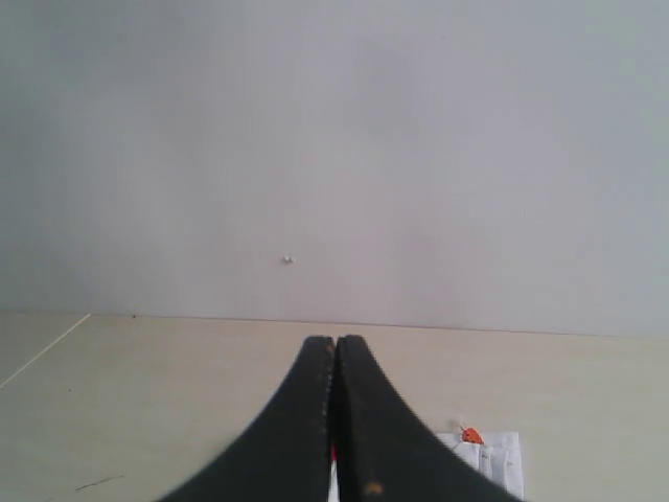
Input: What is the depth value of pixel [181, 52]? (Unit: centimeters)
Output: Approx. 60.7 cm
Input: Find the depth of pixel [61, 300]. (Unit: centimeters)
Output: Approx. 92.7 cm
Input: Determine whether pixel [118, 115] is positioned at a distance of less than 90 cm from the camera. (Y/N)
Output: Y
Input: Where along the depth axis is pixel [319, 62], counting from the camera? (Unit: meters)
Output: Approx. 0.568 m
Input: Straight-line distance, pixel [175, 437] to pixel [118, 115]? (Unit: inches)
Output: Approx. 16.6 in
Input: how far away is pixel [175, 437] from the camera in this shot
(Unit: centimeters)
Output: Approx. 66.2 cm
